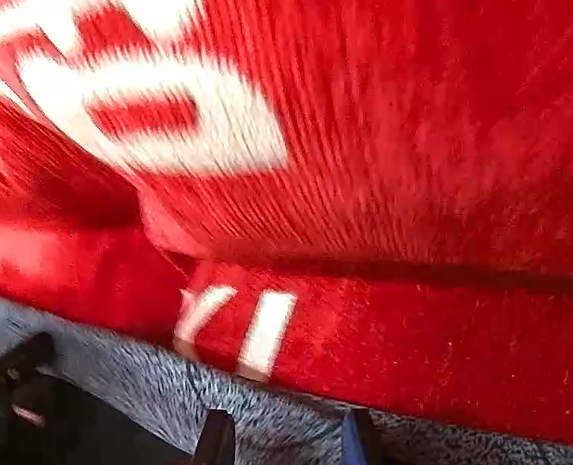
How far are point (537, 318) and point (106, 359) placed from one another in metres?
0.158

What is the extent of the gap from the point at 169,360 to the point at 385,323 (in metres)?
0.076

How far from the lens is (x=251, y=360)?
0.452ft

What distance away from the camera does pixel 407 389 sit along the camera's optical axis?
0.115 meters

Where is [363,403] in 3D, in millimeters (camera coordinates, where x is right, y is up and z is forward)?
(21, -46, 119)

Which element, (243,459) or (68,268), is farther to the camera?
(68,268)

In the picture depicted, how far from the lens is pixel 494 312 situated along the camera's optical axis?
0.112 meters

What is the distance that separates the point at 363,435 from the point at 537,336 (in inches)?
2.05

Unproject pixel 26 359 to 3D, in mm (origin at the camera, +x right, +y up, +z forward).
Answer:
(-124, -56, 191)

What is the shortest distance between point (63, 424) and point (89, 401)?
0.079 feet

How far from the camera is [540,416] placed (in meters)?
0.098

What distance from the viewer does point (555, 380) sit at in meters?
0.099

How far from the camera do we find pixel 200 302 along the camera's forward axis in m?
0.156

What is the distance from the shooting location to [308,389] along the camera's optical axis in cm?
12.7

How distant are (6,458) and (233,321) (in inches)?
6.90

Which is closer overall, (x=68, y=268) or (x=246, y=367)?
(x=246, y=367)

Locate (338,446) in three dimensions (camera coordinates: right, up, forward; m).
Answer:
(0.014, -0.057, 0.114)

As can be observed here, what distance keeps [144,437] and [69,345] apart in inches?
2.40

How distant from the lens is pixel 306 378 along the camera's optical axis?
133 millimetres

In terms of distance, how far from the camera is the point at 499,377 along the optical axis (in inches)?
4.16
